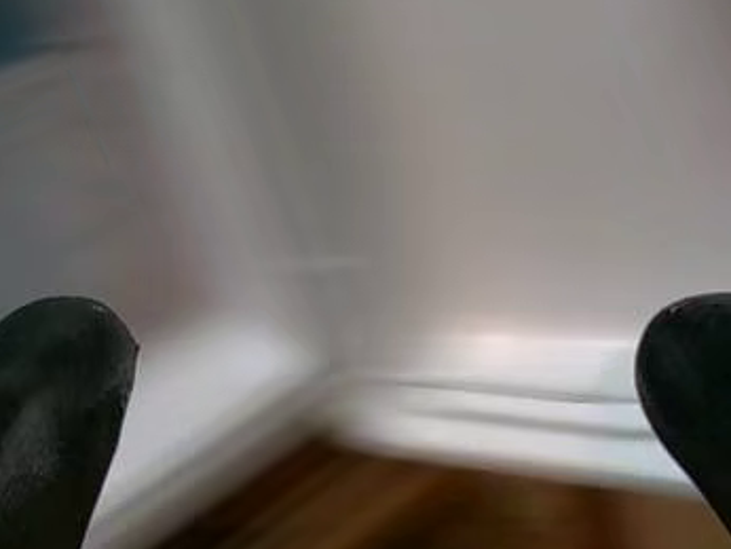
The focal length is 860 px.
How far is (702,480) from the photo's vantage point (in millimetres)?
94

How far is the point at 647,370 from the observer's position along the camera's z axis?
0.337ft

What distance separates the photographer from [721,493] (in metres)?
0.090

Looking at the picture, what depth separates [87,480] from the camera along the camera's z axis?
8.7 cm

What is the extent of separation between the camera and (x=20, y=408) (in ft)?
0.236

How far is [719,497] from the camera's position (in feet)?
0.299
